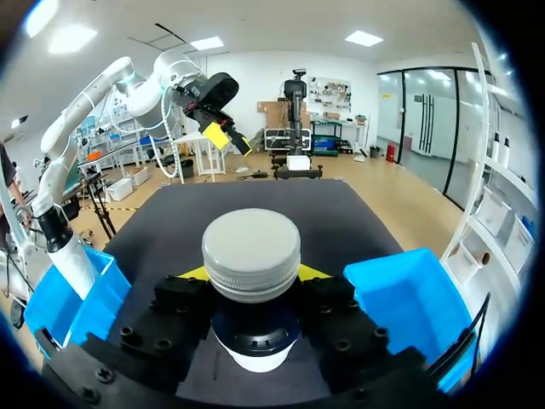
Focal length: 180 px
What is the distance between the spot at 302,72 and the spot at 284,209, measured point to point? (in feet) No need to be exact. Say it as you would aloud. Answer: Eight feet
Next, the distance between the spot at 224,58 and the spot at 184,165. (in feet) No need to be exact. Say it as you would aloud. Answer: Nine feet
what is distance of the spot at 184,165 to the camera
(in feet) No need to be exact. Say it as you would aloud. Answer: Eight feet
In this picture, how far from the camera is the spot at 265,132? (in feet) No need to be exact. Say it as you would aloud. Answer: Eleven feet
